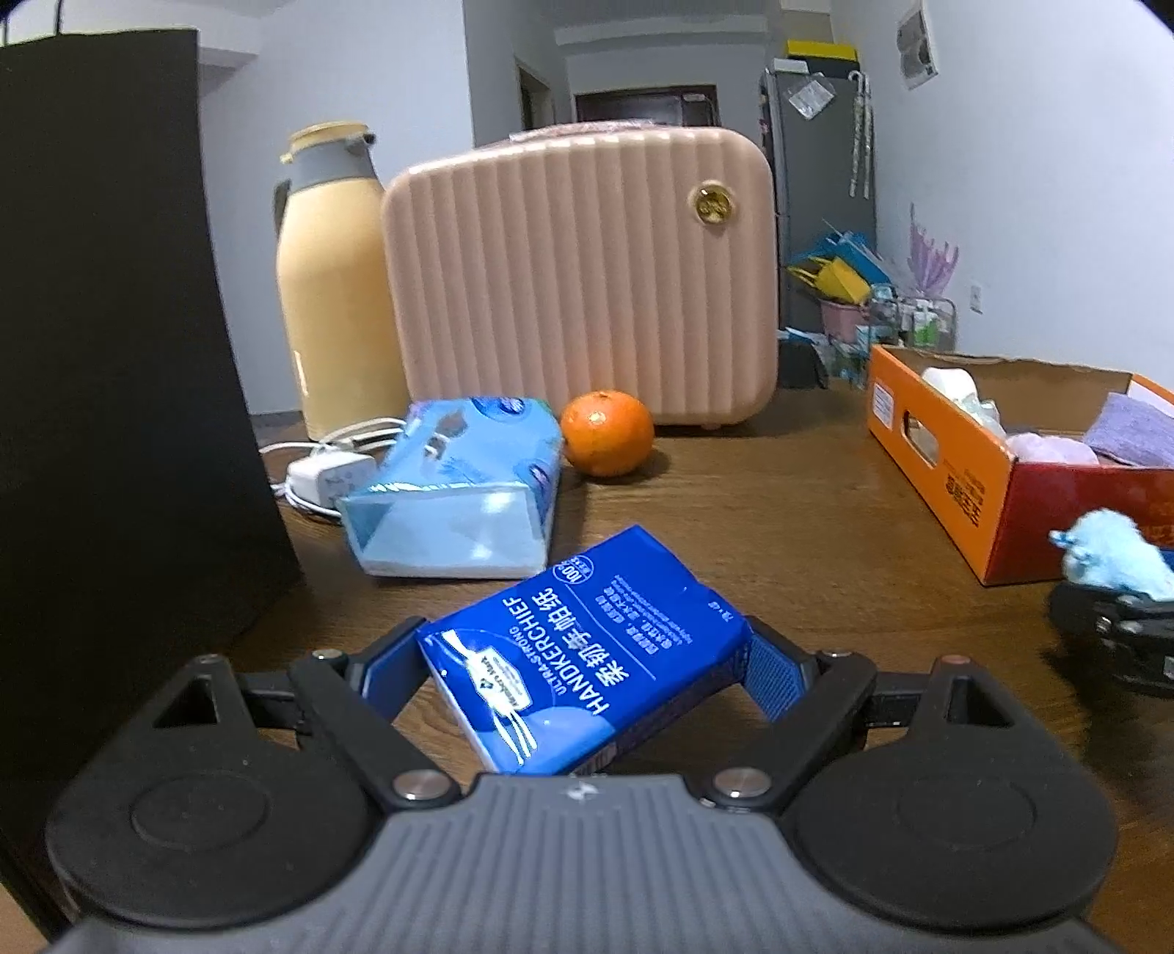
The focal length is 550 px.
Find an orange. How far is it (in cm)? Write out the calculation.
Position in the image: (605, 425)
Endpoints: (601, 391), (615, 475)
Size in the image = sqrt((615 - 601)^2 + (475 - 391)^2) = 85 px
Actual size ≈ 5.8 cm
Distance from the camera = focal length * actual size / size in the image = 550 * 5.8 / 85 = 37.5 cm
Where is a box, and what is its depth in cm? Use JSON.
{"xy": [996, 505], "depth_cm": 21.2}
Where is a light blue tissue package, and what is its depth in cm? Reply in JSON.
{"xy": [462, 494], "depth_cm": 26.0}
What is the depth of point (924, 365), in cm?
38.6
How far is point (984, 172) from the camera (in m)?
1.19
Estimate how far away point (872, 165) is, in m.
2.25
